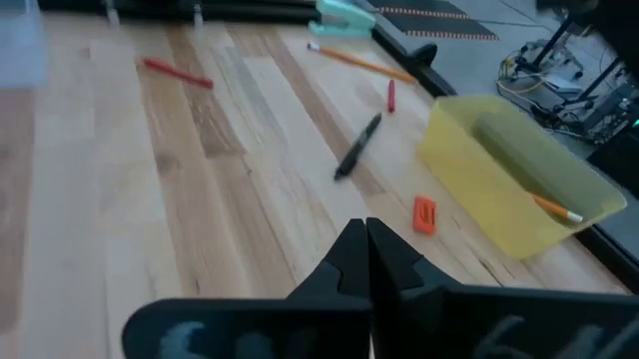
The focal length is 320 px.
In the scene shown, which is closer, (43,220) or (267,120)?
(43,220)

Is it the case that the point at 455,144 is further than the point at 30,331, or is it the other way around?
the point at 455,144

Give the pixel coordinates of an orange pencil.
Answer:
(554, 207)

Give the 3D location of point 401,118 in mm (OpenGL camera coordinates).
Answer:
(106, 87, -446)

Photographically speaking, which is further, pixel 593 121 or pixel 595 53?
pixel 595 53

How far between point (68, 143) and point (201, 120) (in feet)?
0.38

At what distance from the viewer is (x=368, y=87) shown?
1.575 ft

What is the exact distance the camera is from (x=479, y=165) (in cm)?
32.2

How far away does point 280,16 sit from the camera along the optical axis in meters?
0.54

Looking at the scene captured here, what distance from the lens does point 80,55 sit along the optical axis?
36.2 centimetres

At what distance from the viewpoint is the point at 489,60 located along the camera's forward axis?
121.56 inches

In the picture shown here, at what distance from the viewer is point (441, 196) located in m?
0.36

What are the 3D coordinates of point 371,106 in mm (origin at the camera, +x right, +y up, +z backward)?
(65, 104, -448)

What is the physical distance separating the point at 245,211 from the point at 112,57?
26.4cm

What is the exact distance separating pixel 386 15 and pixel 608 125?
6.881ft

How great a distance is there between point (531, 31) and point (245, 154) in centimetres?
487.9

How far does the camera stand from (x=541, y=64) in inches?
116.29

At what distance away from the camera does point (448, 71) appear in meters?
2.70
